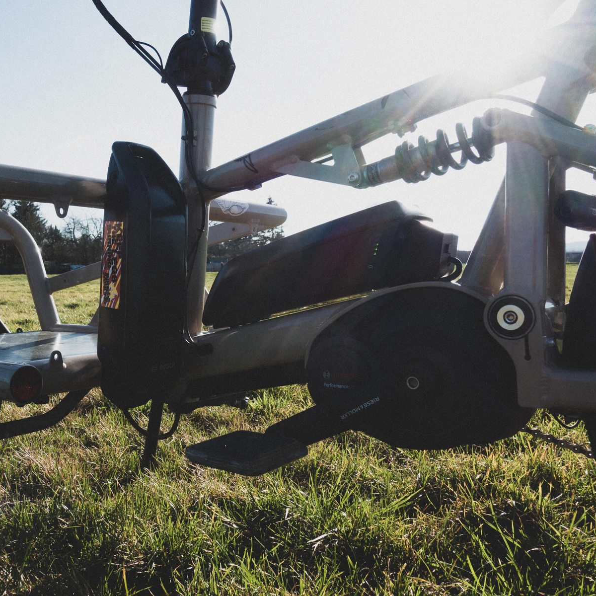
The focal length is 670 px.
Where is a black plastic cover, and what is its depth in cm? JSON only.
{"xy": [142, 277], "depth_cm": 97.1}
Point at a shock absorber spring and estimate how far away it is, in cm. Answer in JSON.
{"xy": [431, 157], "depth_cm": 88.3}
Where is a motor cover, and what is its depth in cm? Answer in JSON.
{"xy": [417, 372], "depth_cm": 85.0}
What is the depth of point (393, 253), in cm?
93.0
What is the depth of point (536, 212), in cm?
79.0
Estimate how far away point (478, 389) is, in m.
0.829
